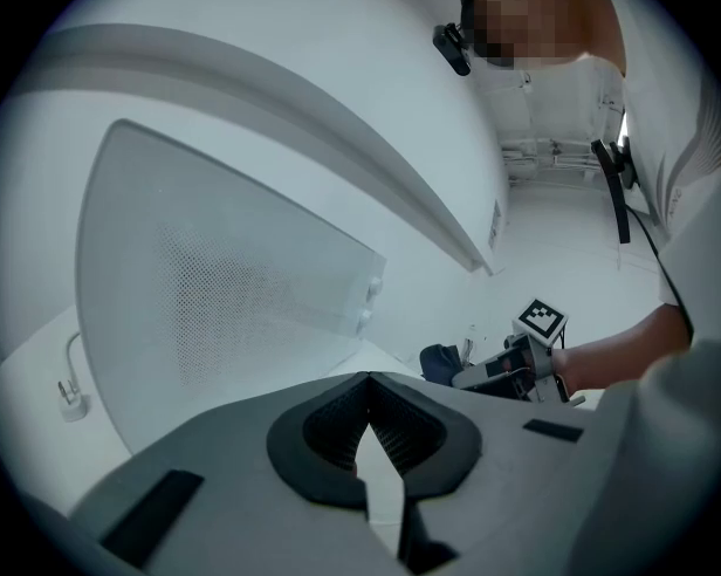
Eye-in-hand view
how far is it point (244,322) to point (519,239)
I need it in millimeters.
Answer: 3148 mm.
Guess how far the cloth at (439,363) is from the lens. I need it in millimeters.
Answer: 241 mm.
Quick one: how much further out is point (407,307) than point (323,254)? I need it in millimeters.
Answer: 1002 mm.
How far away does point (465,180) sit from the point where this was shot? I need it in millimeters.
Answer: 1037 mm.
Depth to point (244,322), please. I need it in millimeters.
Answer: 135 mm.
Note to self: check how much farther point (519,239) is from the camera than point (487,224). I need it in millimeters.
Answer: 476 mm.
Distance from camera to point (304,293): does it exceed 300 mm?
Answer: No.
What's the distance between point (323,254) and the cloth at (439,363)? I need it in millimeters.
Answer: 227 mm.
